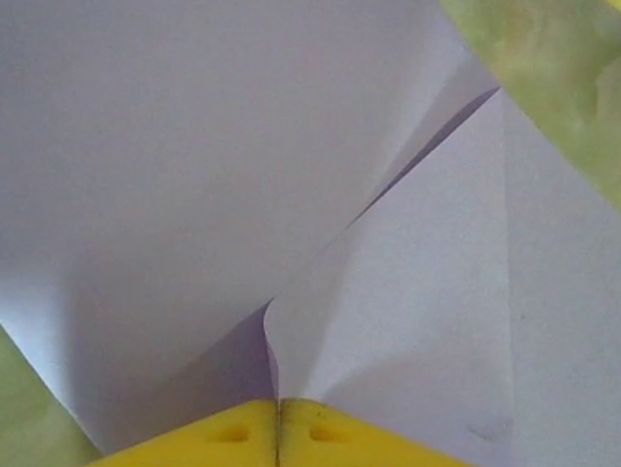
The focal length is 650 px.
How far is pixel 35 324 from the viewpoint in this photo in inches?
3.40

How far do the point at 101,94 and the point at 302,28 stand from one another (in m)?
0.038

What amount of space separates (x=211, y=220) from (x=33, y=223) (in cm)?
2.6

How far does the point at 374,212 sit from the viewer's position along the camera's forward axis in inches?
4.47

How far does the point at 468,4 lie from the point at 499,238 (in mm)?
48

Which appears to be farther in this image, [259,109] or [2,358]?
[259,109]

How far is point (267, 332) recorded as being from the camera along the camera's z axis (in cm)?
10.1

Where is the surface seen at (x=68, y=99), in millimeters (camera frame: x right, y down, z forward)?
(-36, -20, 92)

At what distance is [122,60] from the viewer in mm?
97

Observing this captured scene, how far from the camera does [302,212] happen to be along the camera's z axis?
0.351 feet

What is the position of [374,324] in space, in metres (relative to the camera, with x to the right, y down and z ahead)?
(0.011, 0.015, 0.110)

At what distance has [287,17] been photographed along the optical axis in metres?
0.111

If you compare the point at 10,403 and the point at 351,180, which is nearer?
the point at 10,403

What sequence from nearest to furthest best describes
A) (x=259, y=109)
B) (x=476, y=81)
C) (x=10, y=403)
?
(x=10, y=403) < (x=259, y=109) < (x=476, y=81)

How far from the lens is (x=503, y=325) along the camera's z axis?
0.401ft

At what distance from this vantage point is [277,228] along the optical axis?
10.4 cm

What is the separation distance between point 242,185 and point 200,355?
0.089 feet

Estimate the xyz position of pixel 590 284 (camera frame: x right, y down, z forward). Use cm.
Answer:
(5.6, 1.0, 13.4)

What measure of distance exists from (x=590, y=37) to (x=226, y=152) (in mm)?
94

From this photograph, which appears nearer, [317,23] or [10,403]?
[10,403]

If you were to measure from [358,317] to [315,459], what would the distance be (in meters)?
0.038

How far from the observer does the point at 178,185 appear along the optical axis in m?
0.098

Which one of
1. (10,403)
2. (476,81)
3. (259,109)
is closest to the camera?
(10,403)
